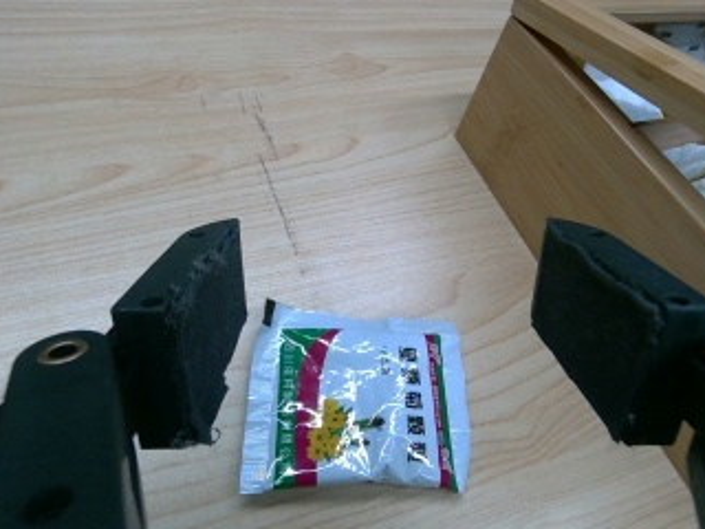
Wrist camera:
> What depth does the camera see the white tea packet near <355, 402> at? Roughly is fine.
around 17 cm
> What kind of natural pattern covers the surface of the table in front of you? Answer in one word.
woodgrain
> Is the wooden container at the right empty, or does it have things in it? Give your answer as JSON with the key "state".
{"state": "has things in it"}
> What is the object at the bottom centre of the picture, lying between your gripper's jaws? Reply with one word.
packet
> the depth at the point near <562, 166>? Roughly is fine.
around 21 cm
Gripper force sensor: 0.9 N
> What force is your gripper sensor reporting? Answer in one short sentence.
The gripper force sensor reads 0.9 N.
